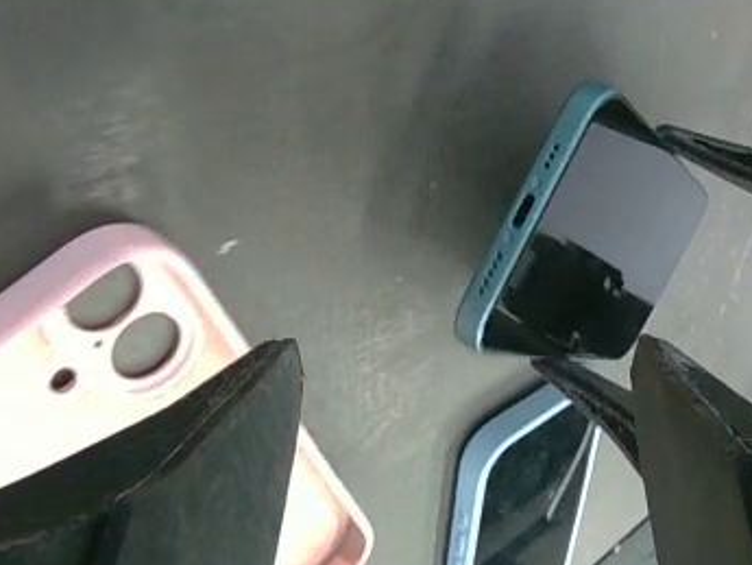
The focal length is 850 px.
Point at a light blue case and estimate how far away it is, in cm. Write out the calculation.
Pixel: (565, 136)
Endpoints: (461, 339), (600, 85)
Size in the image = sqrt((600 - 461)^2 + (339 - 85)^2) = 290 px
Physical size: about 6.7 cm
Distance from the camera = focal length * physical size / size in the image = 850 * 6.7 / 290 = 19.6 cm
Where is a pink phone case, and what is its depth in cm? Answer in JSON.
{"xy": [18, 391], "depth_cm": 16.1}
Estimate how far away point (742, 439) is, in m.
0.10
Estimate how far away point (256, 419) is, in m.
0.12
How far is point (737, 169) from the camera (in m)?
0.23
